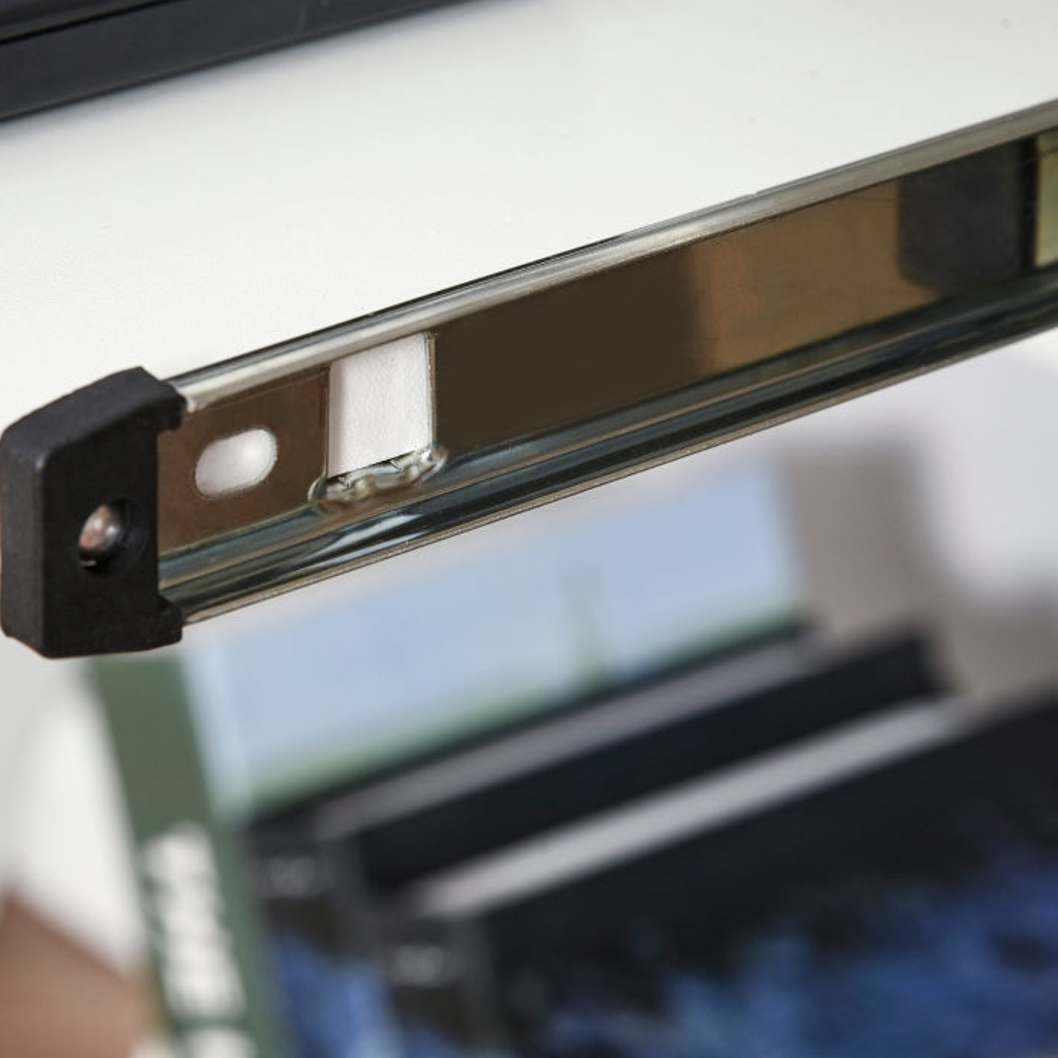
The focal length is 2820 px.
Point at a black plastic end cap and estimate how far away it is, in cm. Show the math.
Location: (85, 520)
Opposite edges: (70, 657), (97, 381)
Size in pixels = √((97 - 70)² + (657 - 381)²) = 277 px
Physical size ≈ 3.3 cm
Depth = focal length × physical size / size in pixels = 2820 × 3.3 / 277 = 33.6 cm
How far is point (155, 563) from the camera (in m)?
0.345
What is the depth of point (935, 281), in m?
0.402
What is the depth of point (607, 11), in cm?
46.1
